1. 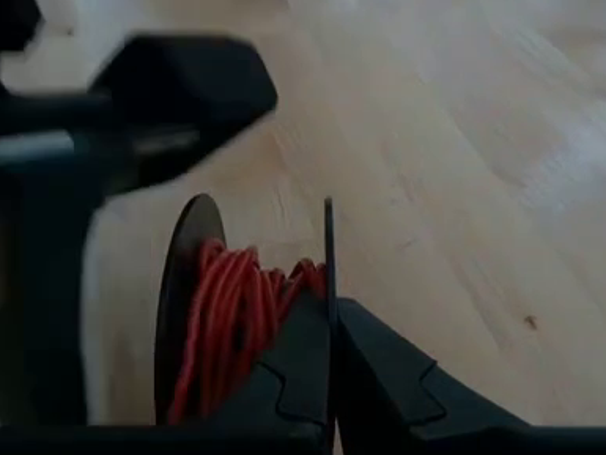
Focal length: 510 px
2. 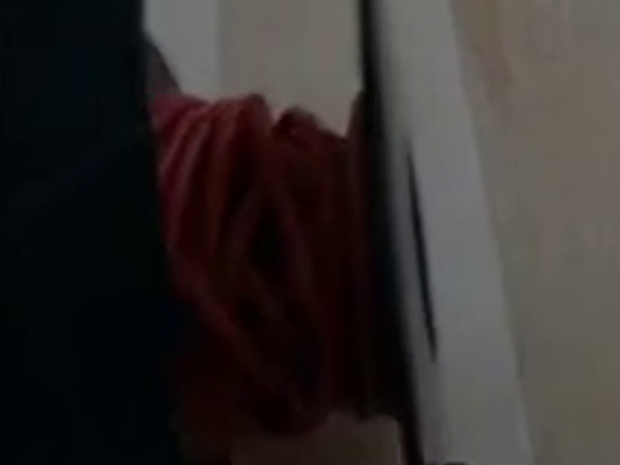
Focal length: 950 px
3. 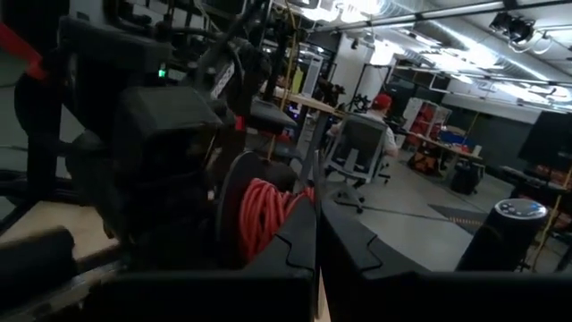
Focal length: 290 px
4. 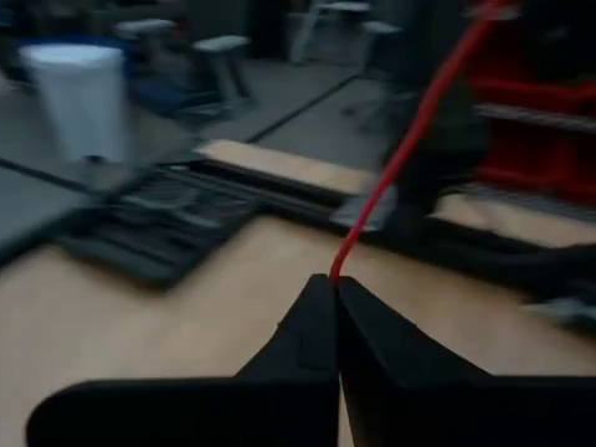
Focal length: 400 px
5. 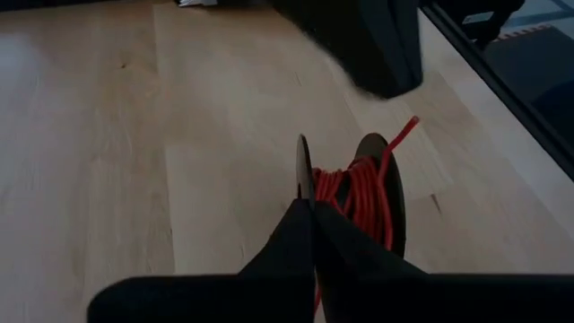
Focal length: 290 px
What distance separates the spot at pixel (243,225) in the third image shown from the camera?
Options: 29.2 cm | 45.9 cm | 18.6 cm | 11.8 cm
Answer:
11.8 cm
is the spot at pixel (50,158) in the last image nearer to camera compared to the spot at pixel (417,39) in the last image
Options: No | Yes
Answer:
No
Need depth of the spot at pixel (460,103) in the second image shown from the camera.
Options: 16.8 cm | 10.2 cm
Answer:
16.8 cm
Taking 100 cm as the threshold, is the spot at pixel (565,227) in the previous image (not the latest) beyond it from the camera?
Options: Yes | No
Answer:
No
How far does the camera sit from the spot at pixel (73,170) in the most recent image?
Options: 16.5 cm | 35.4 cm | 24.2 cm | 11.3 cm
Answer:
16.5 cm
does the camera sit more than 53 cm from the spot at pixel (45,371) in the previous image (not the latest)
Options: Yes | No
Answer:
No
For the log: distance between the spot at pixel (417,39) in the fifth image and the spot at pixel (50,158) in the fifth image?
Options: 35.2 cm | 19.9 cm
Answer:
19.9 cm
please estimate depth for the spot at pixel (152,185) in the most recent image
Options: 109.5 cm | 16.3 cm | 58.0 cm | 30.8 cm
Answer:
16.3 cm
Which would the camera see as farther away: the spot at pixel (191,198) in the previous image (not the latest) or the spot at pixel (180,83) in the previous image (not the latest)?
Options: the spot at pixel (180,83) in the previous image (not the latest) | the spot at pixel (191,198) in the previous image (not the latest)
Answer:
the spot at pixel (180,83) in the previous image (not the latest)
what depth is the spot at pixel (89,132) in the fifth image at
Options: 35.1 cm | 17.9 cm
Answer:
17.9 cm
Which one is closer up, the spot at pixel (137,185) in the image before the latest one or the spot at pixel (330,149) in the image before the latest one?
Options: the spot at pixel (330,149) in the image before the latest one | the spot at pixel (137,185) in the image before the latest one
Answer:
the spot at pixel (137,185) in the image before the latest one
